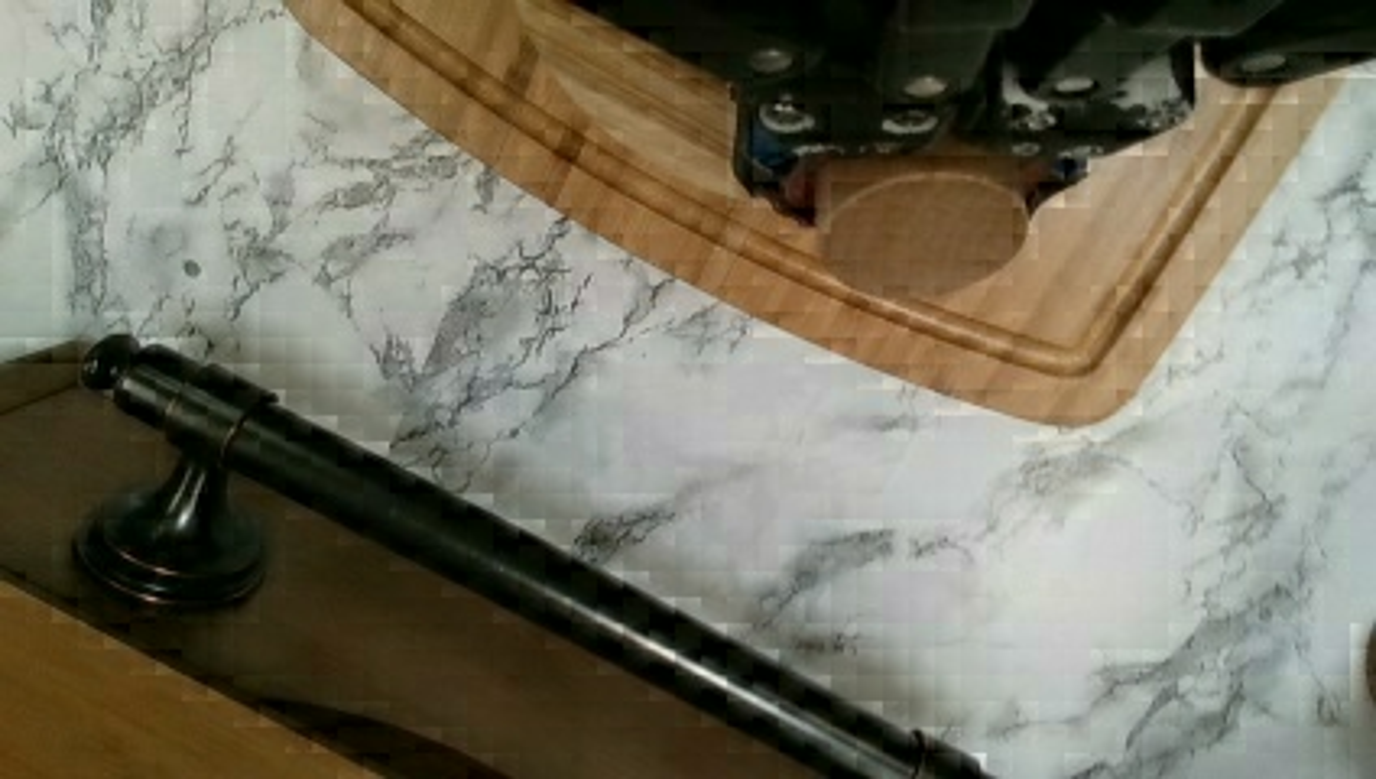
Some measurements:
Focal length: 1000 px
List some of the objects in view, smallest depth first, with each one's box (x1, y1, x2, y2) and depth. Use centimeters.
1. dark metal bar handle: [81, 334, 983, 779]; 27.3 cm
2. wooden cutting board: [289, 0, 1340, 425]; 29.8 cm

